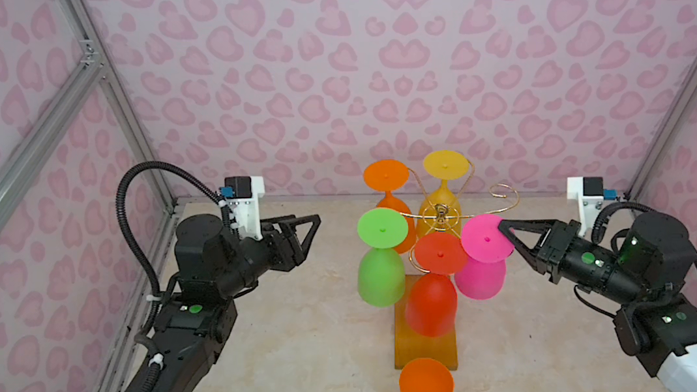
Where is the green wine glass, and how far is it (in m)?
(379, 267), 0.771 m
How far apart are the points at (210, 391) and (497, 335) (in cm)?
56.7
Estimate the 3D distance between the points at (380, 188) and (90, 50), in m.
0.617
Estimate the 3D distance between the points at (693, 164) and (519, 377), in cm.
60.6
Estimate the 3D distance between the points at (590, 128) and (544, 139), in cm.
10.1
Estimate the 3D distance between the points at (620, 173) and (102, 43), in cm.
119.3
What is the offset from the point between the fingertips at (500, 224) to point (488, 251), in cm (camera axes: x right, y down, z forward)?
-2.2, 3.8, -1.7
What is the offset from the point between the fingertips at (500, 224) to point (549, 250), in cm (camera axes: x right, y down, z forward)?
4.1, 3.6, -8.0
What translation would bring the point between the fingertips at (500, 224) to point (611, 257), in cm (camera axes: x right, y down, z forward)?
12.0, 4.4, -8.0
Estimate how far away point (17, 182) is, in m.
0.716
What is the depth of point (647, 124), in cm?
110.6
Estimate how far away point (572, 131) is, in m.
1.125
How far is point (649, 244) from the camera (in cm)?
53.1
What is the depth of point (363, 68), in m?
1.002
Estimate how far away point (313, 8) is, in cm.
91.5
